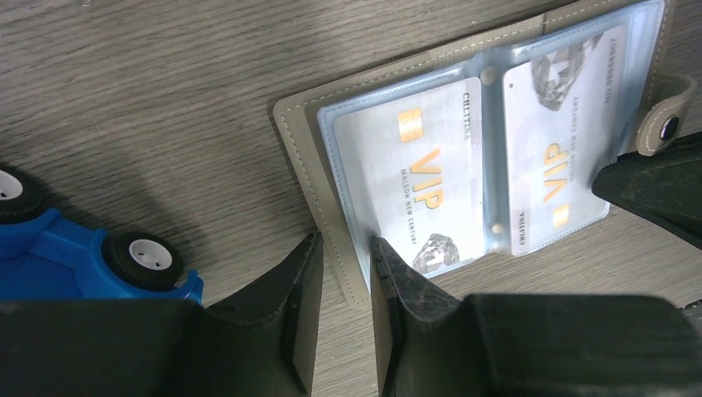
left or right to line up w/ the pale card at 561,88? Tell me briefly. Should be right.
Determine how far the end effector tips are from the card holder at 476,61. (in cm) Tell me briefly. About 8.7 centimetres.
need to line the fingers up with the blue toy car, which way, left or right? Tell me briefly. Pretty sure it's left.
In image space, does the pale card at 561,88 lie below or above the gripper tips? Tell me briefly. In the photo, the pale card at 561,88 is above the gripper tips.
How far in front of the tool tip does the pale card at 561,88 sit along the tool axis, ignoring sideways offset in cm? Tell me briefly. It's 3.8 centimetres.
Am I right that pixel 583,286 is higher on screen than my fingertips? No.
